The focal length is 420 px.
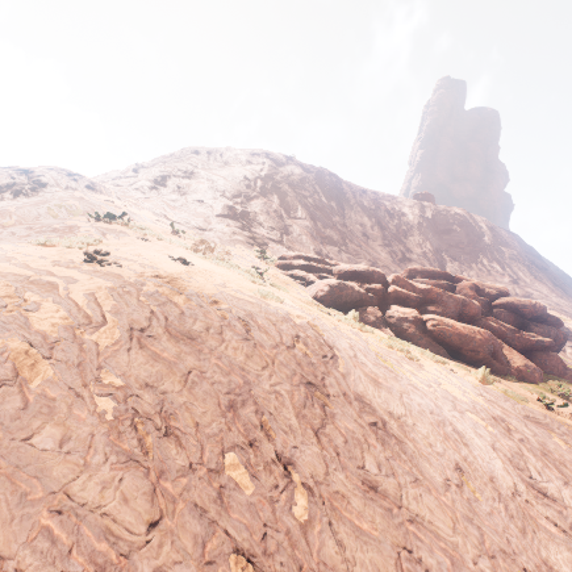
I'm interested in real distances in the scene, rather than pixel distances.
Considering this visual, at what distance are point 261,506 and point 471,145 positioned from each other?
275 feet

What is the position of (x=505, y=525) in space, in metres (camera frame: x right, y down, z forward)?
(3.26, 3.60, 6.67)

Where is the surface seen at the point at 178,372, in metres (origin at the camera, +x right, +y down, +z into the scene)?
(-1.49, 1.19, 5.62)

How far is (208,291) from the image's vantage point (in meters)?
8.56

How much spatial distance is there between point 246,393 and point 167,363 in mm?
1192

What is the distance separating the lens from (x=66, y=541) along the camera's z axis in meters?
3.06

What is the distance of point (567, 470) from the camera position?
359 inches

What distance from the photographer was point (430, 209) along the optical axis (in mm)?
57543

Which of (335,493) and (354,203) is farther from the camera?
(354,203)

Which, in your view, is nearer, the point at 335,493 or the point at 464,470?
the point at 335,493

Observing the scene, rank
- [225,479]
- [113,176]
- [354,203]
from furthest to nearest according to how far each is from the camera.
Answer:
[354,203], [113,176], [225,479]

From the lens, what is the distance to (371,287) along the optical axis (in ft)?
57.1

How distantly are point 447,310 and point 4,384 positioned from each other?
1643cm

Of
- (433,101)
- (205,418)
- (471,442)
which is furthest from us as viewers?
(433,101)

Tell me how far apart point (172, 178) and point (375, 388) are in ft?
92.0

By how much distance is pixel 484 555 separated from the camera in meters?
5.79

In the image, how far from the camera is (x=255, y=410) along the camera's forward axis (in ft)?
18.8

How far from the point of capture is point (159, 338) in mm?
6117

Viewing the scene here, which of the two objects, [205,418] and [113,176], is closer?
[205,418]

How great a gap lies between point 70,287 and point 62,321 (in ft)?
4.02

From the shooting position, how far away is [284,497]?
4.69 m

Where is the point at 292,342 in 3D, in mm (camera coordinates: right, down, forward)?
(91, 1047, 7826)

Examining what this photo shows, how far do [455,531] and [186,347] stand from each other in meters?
4.44
